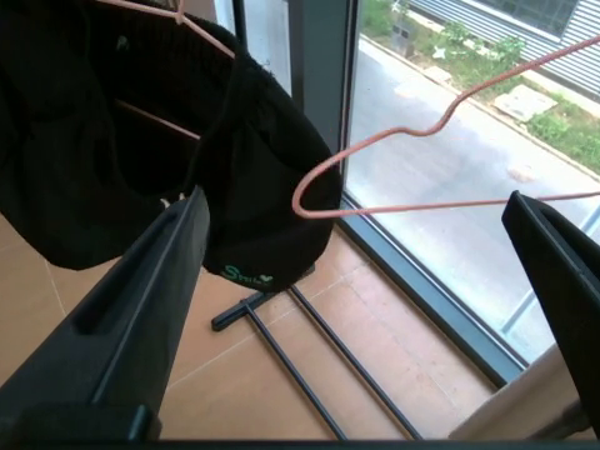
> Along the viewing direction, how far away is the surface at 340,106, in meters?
approx. 1.343 meters
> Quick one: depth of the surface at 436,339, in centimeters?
approx. 127.9 centimeters
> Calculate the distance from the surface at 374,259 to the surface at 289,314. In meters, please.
approx. 0.368 meters
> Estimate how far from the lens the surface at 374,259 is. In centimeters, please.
approx. 146.9 centimeters
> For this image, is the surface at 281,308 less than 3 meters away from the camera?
yes
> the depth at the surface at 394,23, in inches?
approx. 40.3 inches
